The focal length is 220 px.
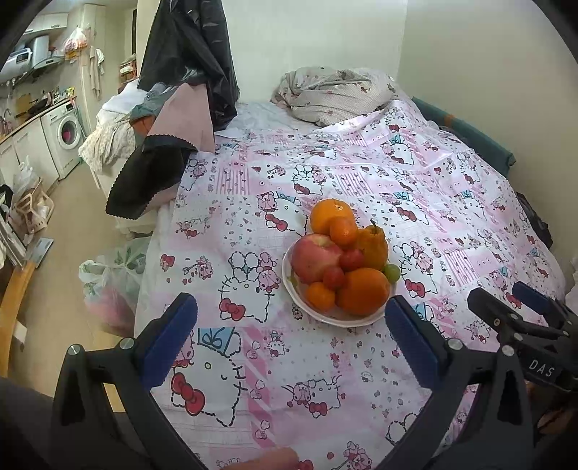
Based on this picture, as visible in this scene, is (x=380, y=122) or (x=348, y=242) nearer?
(x=348, y=242)

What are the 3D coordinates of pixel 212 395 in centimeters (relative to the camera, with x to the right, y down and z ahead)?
(-9.5, 20.0, 20.6)

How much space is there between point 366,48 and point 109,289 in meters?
2.138

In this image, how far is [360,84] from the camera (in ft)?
2.514

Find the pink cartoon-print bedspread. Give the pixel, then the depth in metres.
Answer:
(361, 181), 0.606 metres

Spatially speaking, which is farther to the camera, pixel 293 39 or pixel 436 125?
pixel 293 39

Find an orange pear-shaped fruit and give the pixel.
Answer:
(374, 246)

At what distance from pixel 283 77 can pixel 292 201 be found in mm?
1284

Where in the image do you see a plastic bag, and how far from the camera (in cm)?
(108, 282), 53.6 cm

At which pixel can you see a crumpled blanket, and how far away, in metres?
[332,90], 0.829 metres

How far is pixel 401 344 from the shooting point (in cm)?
8.6

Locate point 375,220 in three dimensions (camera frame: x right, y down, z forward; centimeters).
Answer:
(20.0, -2.6, 49.8)

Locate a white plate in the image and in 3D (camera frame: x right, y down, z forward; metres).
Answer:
(376, 315), at (0.129, 0.126, 0.300)

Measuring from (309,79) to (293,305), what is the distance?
1212 millimetres

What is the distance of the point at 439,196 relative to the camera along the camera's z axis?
1.985 feet

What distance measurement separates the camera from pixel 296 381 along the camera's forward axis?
0.775ft

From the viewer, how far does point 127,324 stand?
549 millimetres

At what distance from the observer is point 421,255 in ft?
1.371

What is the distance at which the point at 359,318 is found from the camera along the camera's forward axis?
11.94 inches

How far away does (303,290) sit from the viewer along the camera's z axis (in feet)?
1.116

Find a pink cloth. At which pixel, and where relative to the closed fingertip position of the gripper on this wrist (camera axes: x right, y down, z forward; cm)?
(181, 119), offset (-27.1, -31.3, 32.5)

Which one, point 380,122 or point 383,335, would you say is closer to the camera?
point 383,335

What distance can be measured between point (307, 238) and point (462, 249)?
0.399 m
